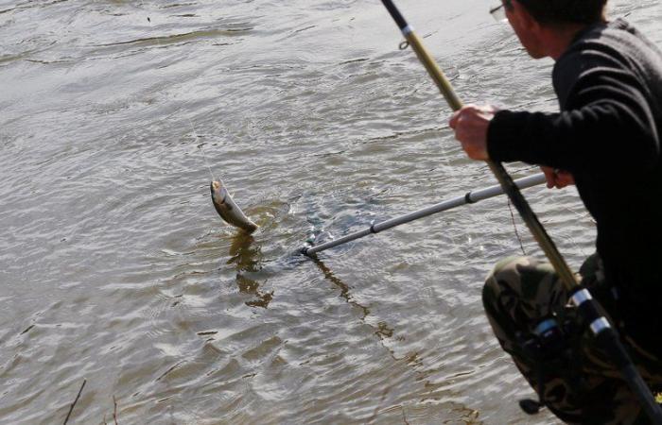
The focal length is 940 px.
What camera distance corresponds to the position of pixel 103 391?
508 centimetres

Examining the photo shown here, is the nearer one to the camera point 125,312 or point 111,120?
point 125,312

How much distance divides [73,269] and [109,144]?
9.09 ft

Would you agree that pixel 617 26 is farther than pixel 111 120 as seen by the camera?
No

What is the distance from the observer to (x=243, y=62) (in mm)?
10930

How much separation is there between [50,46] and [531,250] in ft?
32.3

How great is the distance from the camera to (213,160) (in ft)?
27.2

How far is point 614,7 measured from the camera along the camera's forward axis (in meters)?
9.28

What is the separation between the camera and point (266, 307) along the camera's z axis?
573 centimetres

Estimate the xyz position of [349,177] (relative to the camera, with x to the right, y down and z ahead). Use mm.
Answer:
(142, -272, 7203)

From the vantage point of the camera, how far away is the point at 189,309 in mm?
5871

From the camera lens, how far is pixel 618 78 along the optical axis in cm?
237

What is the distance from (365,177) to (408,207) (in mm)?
767

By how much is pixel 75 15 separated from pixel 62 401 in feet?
35.5

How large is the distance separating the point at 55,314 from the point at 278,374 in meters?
1.95

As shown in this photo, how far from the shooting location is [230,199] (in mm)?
6461

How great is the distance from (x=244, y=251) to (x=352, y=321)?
144 cm

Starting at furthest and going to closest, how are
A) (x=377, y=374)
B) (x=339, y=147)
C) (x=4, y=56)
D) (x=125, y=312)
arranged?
1. (x=4, y=56)
2. (x=339, y=147)
3. (x=125, y=312)
4. (x=377, y=374)

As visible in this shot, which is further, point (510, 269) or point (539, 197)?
point (539, 197)

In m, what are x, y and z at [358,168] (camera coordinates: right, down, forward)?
(0.22, -0.34, 7.32)

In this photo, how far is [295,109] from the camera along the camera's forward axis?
29.7 feet

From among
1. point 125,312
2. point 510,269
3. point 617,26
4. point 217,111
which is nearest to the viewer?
point 617,26

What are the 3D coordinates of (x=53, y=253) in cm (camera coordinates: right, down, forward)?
(-208, 31, 704)
